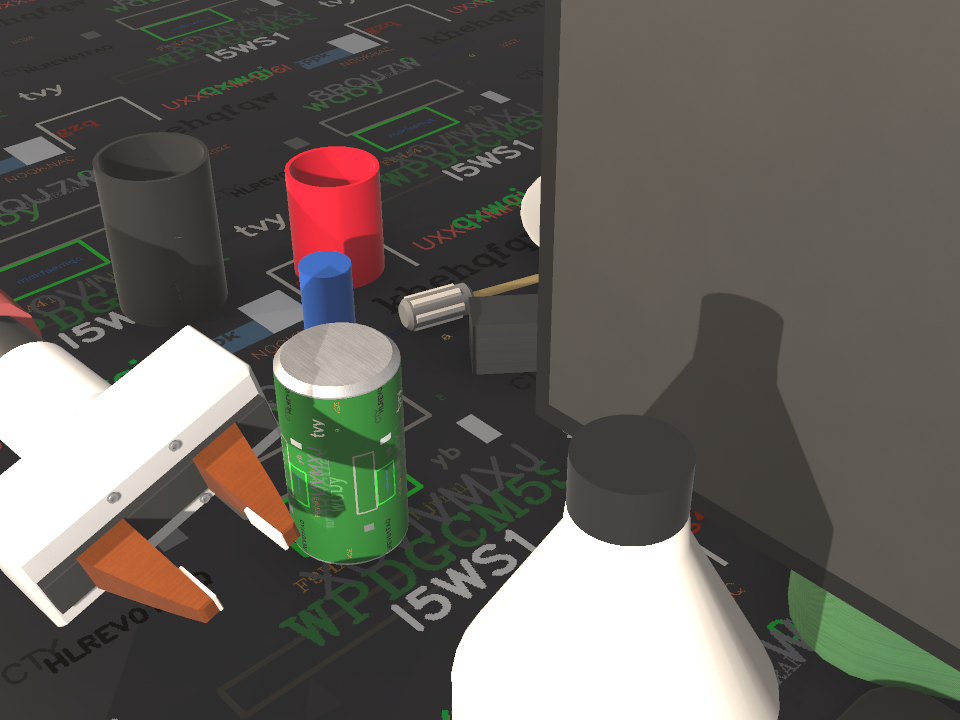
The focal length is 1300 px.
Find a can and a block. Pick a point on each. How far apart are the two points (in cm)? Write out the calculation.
Can: at (343, 441), depth ≈ 66.5 cm
Block: at (503, 333), depth ≈ 84.9 cm
Gap across the image ≈ 10.3 cm
Depth gap = 84.9 - 66.5 = 18.4 cm
Distance = sqrt(gap across the image^2 + depth gap^2) = sqrt(10.3^2 + 18.4^2) = 21.1 cm
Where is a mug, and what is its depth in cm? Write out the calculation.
Location: (162, 228)
Edge pixels: (107, 237), (217, 221)
Apparent span = sqrt((217 - 107)^2 + (237 - 221)^2) = 111 px
Actual span ≈ 7.4 cm
Depth = focal length * actual span / apparent span = 1300 * 7.4 / 111 = 86.7 cm
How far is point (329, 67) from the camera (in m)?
1.294
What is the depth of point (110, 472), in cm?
55.4
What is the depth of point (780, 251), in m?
0.470
